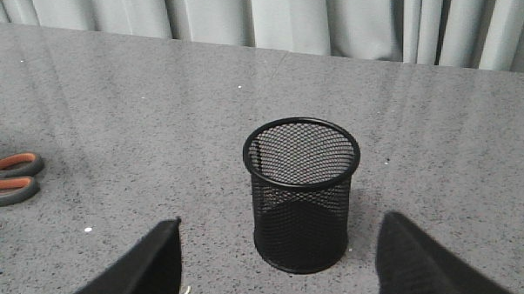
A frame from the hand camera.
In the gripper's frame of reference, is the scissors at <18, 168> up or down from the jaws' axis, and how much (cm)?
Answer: Move 12.4 centimetres down.
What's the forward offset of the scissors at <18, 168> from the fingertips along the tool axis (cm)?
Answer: 31.3 centimetres.
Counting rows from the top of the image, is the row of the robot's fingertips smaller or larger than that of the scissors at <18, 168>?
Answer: The row number is larger for the robot's fingertips.
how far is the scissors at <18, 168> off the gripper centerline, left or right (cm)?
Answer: Probably 27.2 centimetres left.
